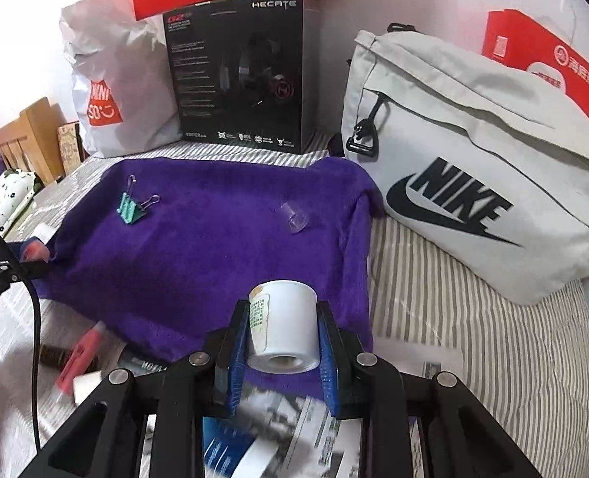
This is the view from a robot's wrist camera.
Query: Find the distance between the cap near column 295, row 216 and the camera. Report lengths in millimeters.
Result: 248 millimeters
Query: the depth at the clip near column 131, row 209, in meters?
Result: 0.266 meters
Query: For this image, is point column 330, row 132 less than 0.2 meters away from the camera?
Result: nope
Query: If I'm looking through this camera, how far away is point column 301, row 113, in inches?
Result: 13.1 inches
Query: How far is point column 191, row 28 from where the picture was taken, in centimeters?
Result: 26.3 centimeters
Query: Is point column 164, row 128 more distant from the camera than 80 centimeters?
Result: nope
